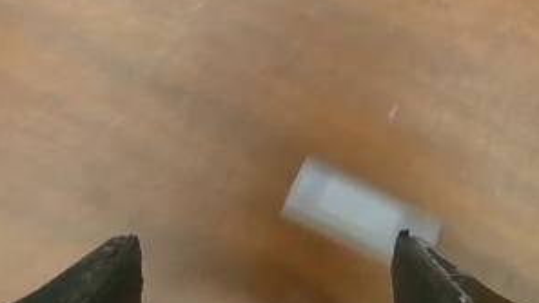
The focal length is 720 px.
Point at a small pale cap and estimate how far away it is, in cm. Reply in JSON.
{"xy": [360, 209], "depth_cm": 19.4}
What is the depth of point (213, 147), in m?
0.20
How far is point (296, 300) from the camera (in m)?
0.20
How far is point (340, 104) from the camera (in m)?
0.19
